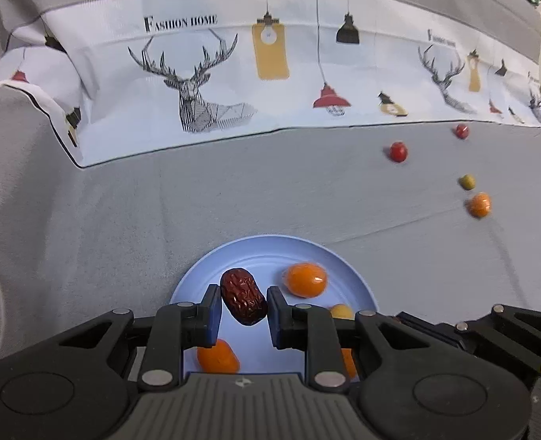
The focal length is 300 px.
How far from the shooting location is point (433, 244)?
342 mm

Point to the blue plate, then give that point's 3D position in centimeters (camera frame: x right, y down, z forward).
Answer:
[349, 270], at (7.9, 4.9, 28.3)

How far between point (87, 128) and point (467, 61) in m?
0.900

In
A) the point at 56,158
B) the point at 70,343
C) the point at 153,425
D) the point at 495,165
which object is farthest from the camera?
the point at 495,165

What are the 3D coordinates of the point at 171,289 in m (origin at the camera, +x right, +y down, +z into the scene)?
(-0.098, 0.069, 0.274)

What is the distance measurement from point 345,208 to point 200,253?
18.5cm

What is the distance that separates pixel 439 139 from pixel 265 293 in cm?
46.0

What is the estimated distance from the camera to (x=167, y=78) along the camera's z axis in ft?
1.410

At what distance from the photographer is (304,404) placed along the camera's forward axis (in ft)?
0.172

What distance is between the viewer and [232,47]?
44.2 centimetres

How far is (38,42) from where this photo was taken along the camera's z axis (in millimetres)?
296

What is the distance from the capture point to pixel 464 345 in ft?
0.404

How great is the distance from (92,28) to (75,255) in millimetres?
352

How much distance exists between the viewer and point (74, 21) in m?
0.304

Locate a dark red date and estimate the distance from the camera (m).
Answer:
[243, 295], 0.138 m

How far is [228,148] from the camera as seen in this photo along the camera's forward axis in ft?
1.345

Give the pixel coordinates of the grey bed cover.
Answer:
(96, 210)

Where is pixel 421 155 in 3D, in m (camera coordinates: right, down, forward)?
(0.265, -0.111, 0.454)

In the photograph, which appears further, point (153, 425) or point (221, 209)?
point (221, 209)

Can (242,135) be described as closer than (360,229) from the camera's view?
No
